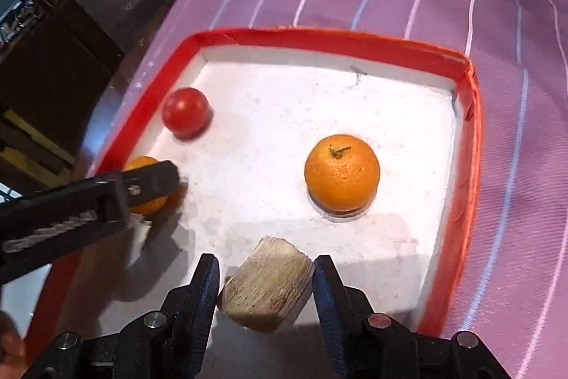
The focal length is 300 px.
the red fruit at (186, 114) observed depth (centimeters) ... 18.2
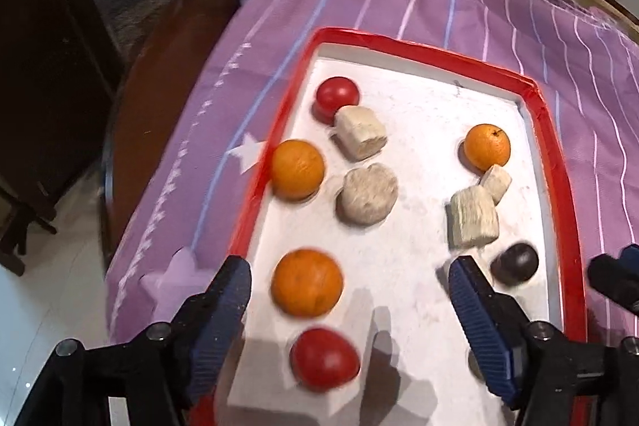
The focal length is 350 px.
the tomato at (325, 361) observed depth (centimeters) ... 14.0
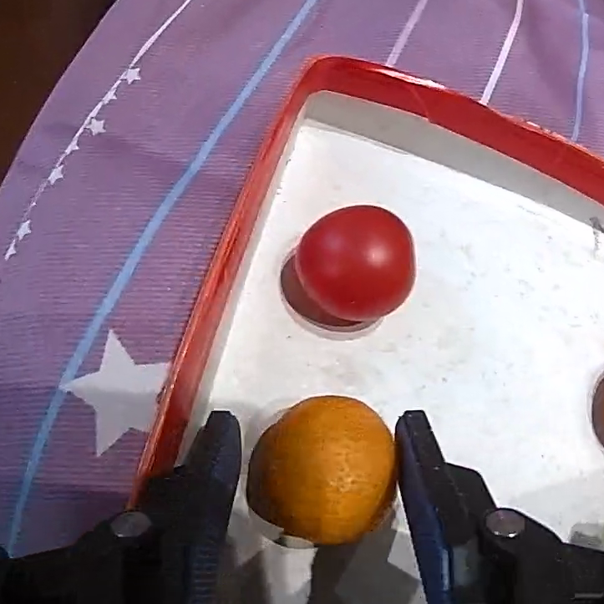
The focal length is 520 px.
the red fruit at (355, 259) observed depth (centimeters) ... 13.0
